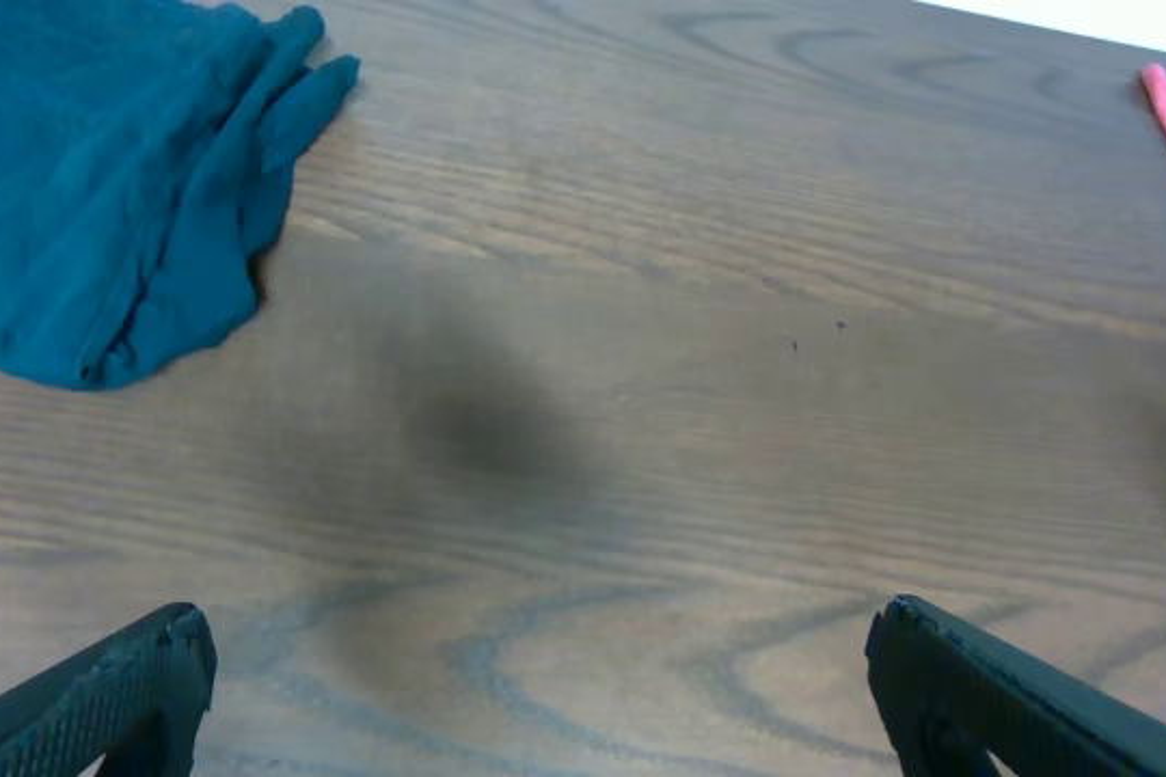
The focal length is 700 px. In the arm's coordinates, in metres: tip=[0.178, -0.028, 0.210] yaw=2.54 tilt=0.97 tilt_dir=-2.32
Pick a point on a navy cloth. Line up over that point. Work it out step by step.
Navy cloth: at (78, 130)
Going straight down, the gripper lands at: (428, 724)
Gap right in the image ≈ -0.201 m
Gap up in the image ≈ 0.268 m
Image right, in the arm's axes = (cos(yaw), sin(yaw)) = (cos(2.54), sin(2.54)) = (-0.824, 0.566)
Image up, in the arm's axes = (-sin(yaw), cos(yaw)) = (-0.566, -0.824)
Move = gap right × image right + gap up × image up = -0.201 × (-0.824, 0.566) + 0.268 × (-0.566, -0.824) = (0.014, -0.335) m
Target = tip + move = (0.178, -0.028) + (0.014, -0.335) = (0.192, -0.363) m
Length of the move = √(0.014² + (-0.335)²) = 0.335 m
Lined up already (within 0.02 m)? 0.335 ≥ 0.02, so no
